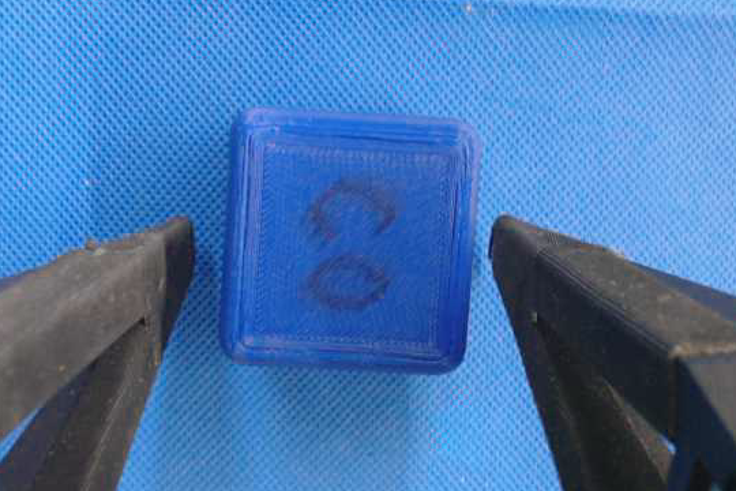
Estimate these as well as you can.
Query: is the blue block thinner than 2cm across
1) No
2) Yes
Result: 1
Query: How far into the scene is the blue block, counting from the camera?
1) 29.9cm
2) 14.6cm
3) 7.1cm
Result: 2
